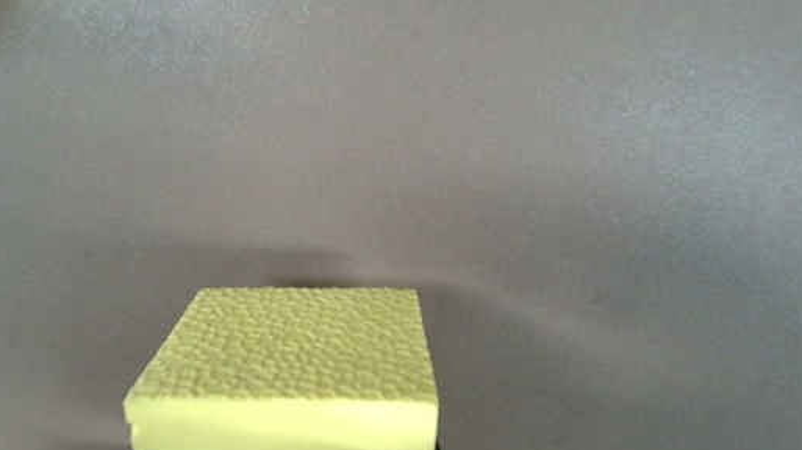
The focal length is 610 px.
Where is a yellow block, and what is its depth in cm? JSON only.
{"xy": [283, 410], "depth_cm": 11.5}
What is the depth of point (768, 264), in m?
0.196
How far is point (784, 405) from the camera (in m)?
0.205
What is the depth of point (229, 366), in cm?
12.6
